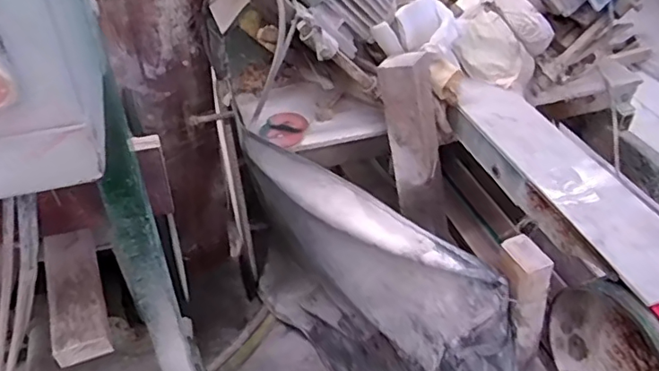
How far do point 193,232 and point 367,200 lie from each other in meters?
0.739

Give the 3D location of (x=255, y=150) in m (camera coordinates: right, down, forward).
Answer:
(-0.152, -0.071, 1.099)

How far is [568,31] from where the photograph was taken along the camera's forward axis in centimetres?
131.9

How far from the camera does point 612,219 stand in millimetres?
883

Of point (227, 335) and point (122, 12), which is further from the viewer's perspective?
point (227, 335)

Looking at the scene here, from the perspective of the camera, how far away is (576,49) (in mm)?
1283

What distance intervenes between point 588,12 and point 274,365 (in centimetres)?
119.3

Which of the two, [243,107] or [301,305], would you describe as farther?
[301,305]

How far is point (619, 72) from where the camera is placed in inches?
57.25

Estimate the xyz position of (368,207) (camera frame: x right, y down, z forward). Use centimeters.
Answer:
(7.5, 4.3, 104.1)

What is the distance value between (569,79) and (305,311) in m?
0.925

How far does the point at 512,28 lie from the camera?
3.932 ft

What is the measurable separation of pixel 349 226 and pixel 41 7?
793 millimetres

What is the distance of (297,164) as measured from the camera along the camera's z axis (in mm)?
1085

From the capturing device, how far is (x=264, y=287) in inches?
64.40

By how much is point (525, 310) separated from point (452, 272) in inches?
5.50

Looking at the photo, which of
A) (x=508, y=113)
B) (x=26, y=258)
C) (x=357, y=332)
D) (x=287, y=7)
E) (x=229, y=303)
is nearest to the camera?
(x=26, y=258)

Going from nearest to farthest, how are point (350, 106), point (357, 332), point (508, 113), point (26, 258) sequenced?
1. point (26, 258)
2. point (508, 113)
3. point (350, 106)
4. point (357, 332)

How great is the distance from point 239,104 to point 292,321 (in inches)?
25.74

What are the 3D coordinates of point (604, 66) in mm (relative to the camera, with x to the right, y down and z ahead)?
(741, -320, 1454)

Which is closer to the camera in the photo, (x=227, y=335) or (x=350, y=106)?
(x=350, y=106)

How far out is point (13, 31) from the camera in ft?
0.973

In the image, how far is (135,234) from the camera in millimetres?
659
